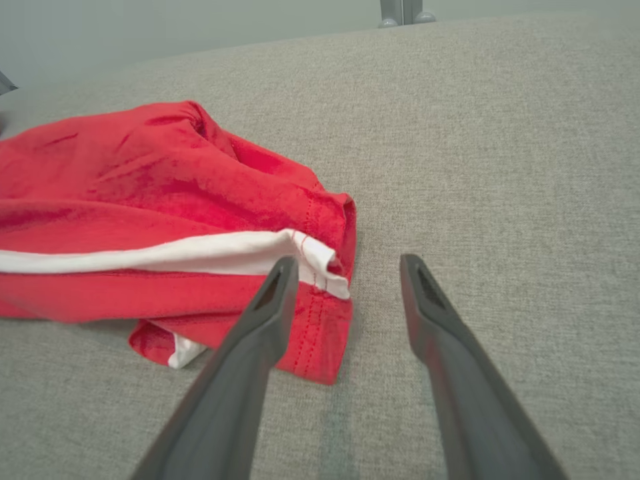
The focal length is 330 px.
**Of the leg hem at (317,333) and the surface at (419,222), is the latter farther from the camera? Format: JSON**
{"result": true}

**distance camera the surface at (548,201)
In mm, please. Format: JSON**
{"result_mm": 159}

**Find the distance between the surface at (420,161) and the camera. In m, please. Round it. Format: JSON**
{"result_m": 0.19}

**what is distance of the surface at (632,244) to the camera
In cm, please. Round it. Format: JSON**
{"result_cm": 14}

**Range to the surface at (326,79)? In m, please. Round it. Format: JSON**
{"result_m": 0.25}

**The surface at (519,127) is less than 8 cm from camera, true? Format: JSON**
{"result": false}

